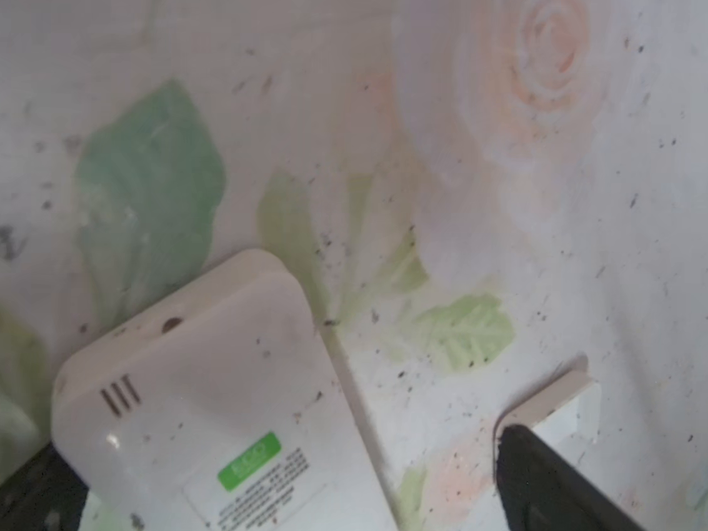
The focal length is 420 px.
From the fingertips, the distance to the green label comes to 1.0 cm.
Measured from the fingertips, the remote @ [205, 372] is 2.9 cm away.
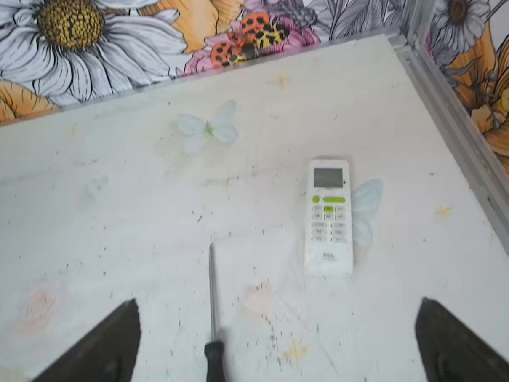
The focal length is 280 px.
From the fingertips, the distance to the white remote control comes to 26.4 cm.
